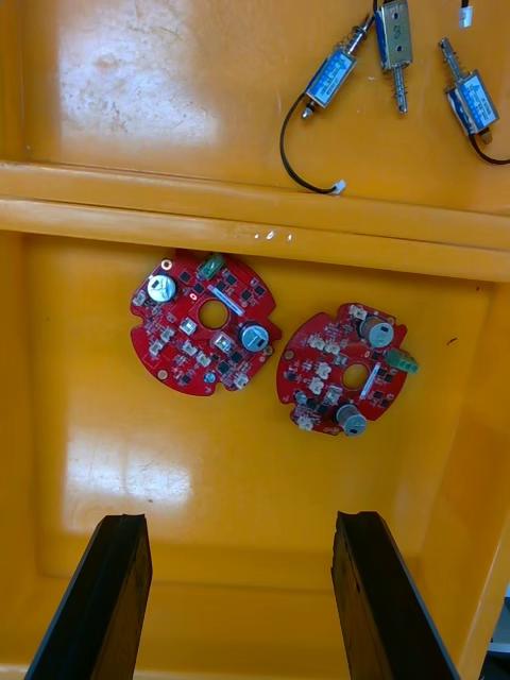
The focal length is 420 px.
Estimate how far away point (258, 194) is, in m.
0.192
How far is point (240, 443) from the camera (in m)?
0.297
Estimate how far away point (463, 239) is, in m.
0.198
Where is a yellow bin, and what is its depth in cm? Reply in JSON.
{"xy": [106, 142], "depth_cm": 24.3}
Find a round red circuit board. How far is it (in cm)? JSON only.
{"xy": [170, 338], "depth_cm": 26.1}
